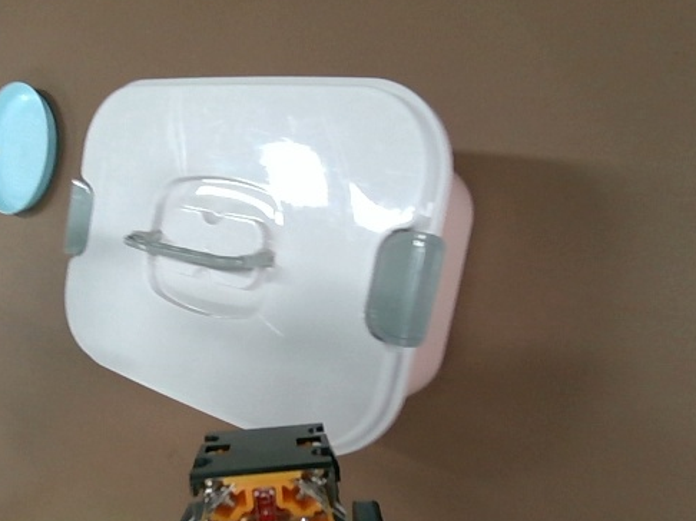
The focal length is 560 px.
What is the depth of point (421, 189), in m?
0.310
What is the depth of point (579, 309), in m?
0.408
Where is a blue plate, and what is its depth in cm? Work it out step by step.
Position in the image: (16, 159)
Edges: (9, 214), (25, 85)
Apparent size = √((25 − 9)² + (214 − 85)²) = 130 px
Physical size ≈ 18.1 cm
Distance from the camera = focal length × physical size / apparent size = 560 × 18.1 / 130 = 78.0 cm
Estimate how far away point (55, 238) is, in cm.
76.2
